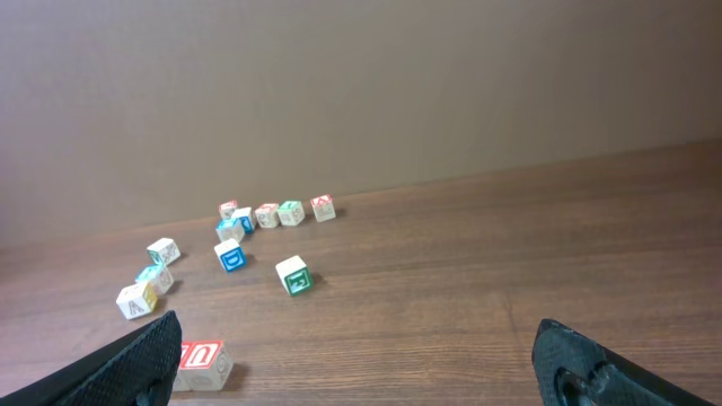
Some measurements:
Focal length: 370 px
<question>I want to know how far the surface at (327, 149) is from the camera.</question>
<answer>~61.8 cm</answer>
<question>Estimate how far the surface at (275, 156) lies from the surface at (431, 345) in the physical scene.</question>
<answer>~42.7 cm</answer>
<question>I need to know which of the surface at (431, 345) and the surface at (623, 221) is farther from the camera.</question>
<answer>The surface at (623, 221)</answer>
<question>I'm trying to figure out if the surface at (622, 372) or the surface at (428, 266) is closer to the camera. Which?</question>
<answer>The surface at (622, 372)</answer>
<question>Camera distance of the surface at (275, 156)?</question>
<answer>~63.2 cm</answer>
<question>The surface at (211, 309): less than 90 cm from camera?</question>
<answer>Yes</answer>
<question>How far is the surface at (428, 266) away from the surface at (211, 309)?</question>
<answer>~25.9 cm</answer>
